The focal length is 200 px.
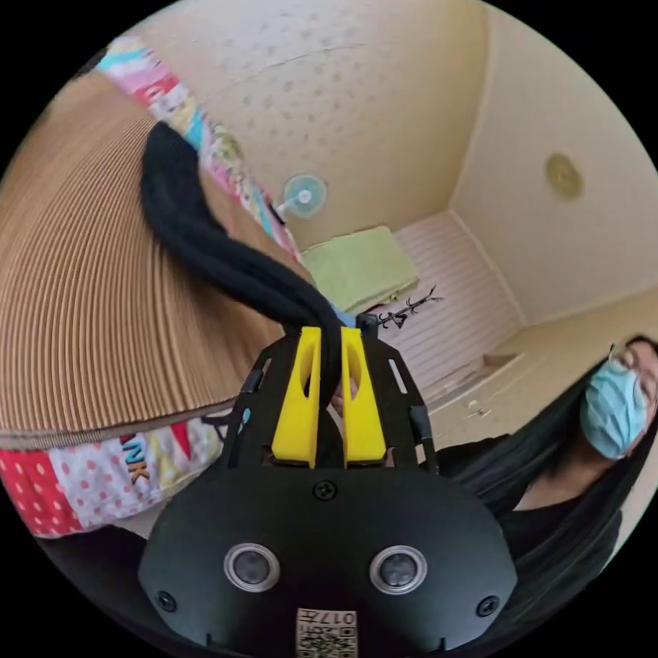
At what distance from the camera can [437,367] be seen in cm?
272.9

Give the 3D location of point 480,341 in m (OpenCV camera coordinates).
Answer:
(2.391, 0.192, 2.673)

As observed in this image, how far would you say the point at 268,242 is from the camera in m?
1.060

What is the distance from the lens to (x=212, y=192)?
607mm

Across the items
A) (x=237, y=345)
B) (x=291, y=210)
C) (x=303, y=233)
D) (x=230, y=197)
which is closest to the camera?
(x=237, y=345)

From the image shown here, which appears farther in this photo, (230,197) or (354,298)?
(354,298)

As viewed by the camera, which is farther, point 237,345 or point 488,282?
point 488,282

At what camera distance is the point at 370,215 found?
8.195 feet

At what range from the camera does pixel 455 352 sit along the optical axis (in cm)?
271.7

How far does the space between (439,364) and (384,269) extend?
5.273ft

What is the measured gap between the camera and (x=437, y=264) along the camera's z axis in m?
2.864

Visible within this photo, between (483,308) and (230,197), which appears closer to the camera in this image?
(230,197)

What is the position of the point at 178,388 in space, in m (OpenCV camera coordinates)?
(-0.222, 0.085, 0.243)

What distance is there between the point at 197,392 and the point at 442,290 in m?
3.290

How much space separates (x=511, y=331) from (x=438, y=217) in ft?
7.603

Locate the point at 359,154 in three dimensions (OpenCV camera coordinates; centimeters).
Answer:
(28.4, -173.2, 157.2)

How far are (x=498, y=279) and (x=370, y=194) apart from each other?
2.547 m

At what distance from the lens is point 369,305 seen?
8.584 feet

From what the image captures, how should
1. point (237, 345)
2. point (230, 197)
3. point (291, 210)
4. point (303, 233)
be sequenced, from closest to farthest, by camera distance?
point (237, 345), point (230, 197), point (291, 210), point (303, 233)

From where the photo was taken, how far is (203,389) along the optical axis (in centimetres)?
28.6

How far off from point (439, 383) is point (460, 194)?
9.920 feet

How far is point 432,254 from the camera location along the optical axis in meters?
2.890

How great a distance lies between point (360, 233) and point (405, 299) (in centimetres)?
116.1
